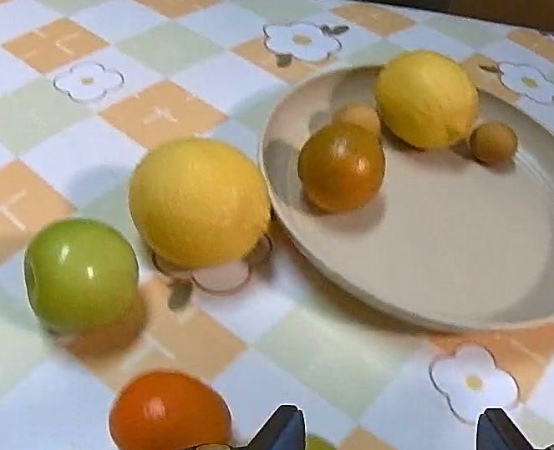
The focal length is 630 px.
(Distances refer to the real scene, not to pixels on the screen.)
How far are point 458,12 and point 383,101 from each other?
0.423 m

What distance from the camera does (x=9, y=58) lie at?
374 mm

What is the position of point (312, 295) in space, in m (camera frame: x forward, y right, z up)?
(0.284, 0.016, -0.032)

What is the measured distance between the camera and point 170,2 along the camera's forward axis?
44.9 centimetres

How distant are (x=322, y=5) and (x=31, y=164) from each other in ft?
0.909

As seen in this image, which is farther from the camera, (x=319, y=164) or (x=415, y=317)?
(x=319, y=164)

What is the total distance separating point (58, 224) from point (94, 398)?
0.227ft

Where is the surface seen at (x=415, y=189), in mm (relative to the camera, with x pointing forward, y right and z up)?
(337, 75, 20)

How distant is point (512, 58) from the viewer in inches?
18.75

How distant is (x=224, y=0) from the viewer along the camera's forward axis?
0.463 meters

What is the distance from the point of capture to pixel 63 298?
22.4 centimetres

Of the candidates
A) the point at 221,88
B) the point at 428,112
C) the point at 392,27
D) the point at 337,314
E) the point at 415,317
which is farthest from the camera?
the point at 392,27

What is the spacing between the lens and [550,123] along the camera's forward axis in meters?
0.417

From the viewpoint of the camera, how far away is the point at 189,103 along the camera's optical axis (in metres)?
0.366

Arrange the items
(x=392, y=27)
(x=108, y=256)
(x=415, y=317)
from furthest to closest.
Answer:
1. (x=392, y=27)
2. (x=415, y=317)
3. (x=108, y=256)

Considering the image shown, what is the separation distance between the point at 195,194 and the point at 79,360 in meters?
0.082

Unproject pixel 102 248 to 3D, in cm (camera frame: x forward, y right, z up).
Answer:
(23.5, -6.8, -0.8)

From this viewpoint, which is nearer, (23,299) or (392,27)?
(23,299)

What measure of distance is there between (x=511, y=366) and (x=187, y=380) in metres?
0.152

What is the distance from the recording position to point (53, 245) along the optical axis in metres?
0.228

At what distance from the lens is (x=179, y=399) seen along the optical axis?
20.3cm

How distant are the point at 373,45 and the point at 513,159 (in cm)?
14.5

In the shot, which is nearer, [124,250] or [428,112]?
[124,250]
